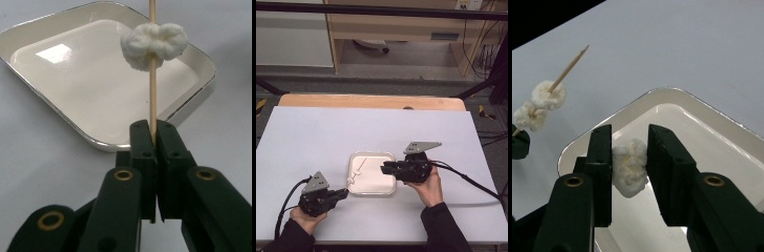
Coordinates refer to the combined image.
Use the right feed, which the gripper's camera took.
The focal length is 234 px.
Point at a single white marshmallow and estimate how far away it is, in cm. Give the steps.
Position in the image: (628, 167)
Edges: (628, 138), (631, 198)
Size in the image = sqrt((631 - 628)^2 + (198 - 138)^2) = 60 px
Actual size ≈ 2.4 cm
Distance = focal length * actual size / size in the image = 234 * 2.4 / 60 = 9.4 cm
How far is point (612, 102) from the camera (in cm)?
28.9
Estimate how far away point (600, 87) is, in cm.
31.7
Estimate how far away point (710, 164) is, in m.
0.197
